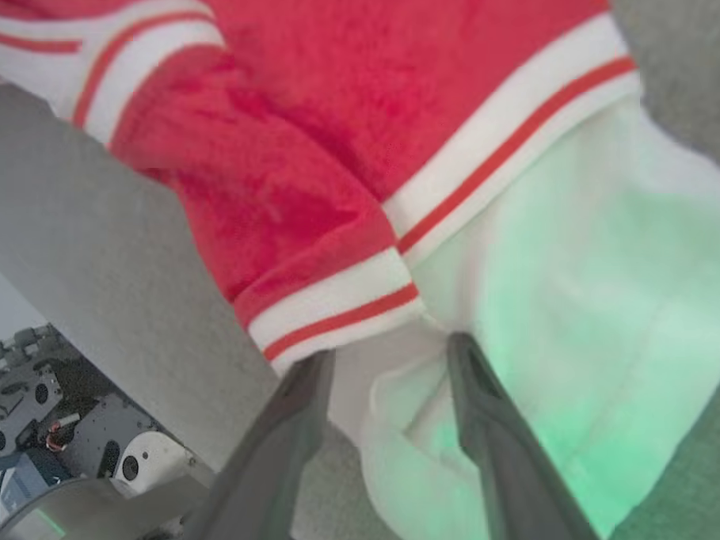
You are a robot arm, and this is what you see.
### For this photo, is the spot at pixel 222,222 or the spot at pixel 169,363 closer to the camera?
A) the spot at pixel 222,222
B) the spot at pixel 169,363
A) the spot at pixel 222,222

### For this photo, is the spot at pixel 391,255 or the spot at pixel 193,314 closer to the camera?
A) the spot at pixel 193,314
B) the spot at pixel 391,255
B) the spot at pixel 391,255

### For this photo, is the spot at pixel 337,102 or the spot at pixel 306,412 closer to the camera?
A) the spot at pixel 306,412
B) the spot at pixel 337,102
A) the spot at pixel 306,412

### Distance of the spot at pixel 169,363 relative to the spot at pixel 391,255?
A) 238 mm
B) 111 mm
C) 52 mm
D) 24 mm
B) 111 mm

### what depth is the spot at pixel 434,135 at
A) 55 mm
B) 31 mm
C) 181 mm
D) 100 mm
D) 100 mm

